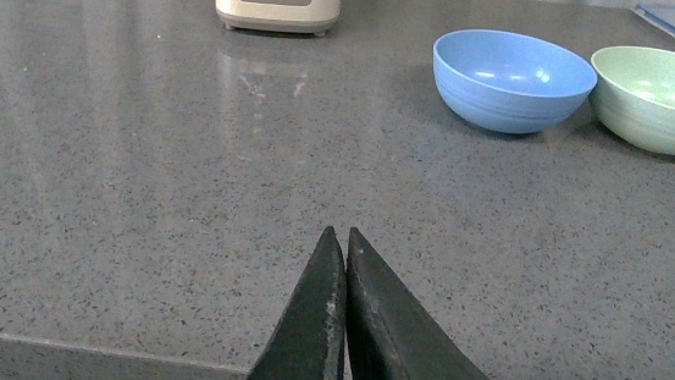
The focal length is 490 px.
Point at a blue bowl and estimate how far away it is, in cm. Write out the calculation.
Pixel: (497, 99)
Endpoints: (433, 66), (583, 99)
Size in the image = √((583 − 433)² + (99 − 66)²) = 154 px
Actual size ≈ 11.5 cm
Depth = focal length × actual size ÷ size in the image = 490 × 11.5 ÷ 154 = 36.6 cm
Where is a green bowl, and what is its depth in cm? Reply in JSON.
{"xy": [635, 98], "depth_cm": 36.8}
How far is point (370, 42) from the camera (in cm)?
58.7
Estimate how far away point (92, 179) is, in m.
0.343
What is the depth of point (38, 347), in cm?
23.7
